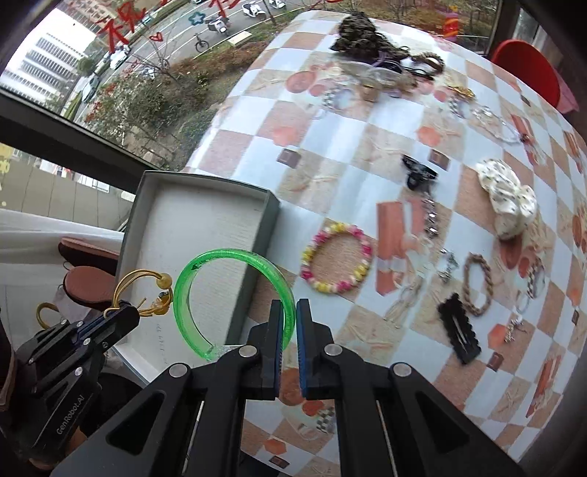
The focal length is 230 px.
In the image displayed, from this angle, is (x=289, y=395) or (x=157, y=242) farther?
(x=157, y=242)

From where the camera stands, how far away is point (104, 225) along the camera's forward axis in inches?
70.84

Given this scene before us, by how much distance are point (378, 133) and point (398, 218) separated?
107 mm

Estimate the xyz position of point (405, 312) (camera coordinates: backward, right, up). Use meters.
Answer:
(-0.198, 0.118, -0.061)

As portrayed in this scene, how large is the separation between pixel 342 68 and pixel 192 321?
14.23 inches

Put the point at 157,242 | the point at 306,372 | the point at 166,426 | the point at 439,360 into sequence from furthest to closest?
the point at 157,242, the point at 439,360, the point at 306,372, the point at 166,426

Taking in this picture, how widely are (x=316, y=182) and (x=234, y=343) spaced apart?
19.8cm

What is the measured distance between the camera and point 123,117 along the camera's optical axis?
2.088 m

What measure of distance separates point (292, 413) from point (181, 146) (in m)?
1.780

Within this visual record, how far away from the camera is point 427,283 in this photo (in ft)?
0.640

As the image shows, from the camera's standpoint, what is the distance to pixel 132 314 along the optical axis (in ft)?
0.458

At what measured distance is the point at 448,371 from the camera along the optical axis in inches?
6.81

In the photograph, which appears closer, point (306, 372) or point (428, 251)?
point (306, 372)

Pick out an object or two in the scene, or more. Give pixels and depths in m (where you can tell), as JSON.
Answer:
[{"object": "clear green bangle", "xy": [235, 294]}, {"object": "checked tablecloth", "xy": [330, 154], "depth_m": 0.238}, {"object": "black clip", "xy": [459, 330], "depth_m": 0.173}, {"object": "braided brown band", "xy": [477, 286]}, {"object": "cream scrunchie", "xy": [510, 198]}]

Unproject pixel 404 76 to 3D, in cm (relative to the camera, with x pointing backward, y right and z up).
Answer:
(-20.3, 15.6, 23.2)

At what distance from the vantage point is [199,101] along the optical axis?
1.468m

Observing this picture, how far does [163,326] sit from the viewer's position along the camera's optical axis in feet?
0.873

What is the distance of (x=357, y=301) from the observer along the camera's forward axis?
213 mm
